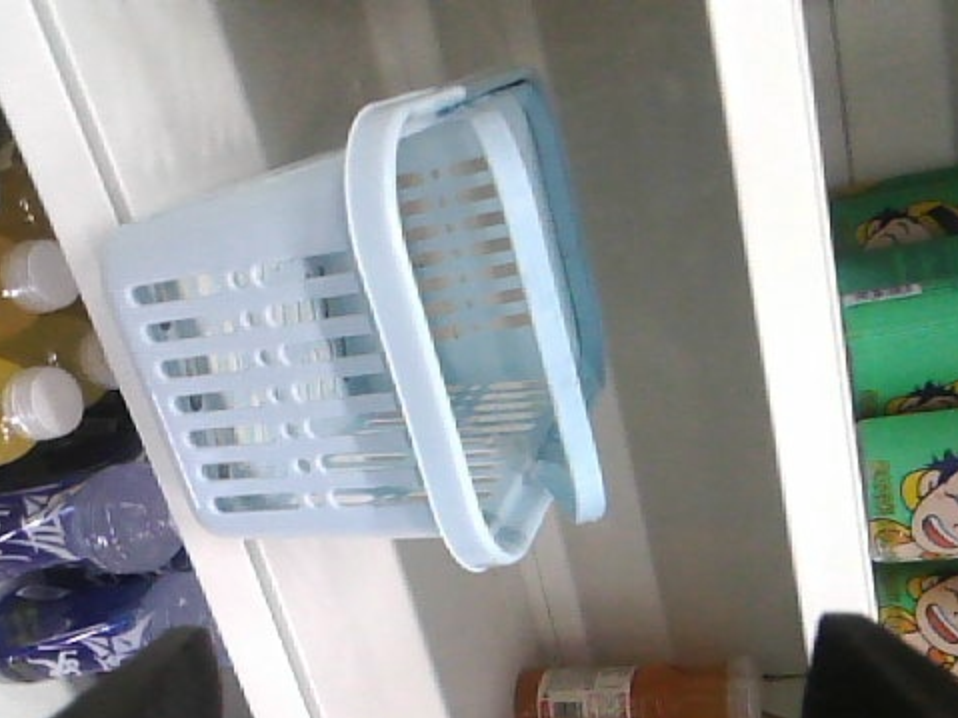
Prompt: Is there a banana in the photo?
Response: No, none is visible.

Prompt: Forward distance along the gripper's axis, fingertips to the basket seen at column 279, row 383? Reply in plain English.
Response: The axial distance from the jaws to the basket seen at column 279, row 383 is 289 mm.

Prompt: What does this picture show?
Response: A light blue plastic basket sits on a white shelf, with bottled drinks and green packages with cartoon faces on the neighbouring shelves.

Prompt: Is the basket seen at column 279, row 383 right of the gripper or left of it? Reply in plain English.
Response: From the hand's current position, the basket seen at column 279, row 383 is to the left.

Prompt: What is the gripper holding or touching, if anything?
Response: Nothing that can be seen

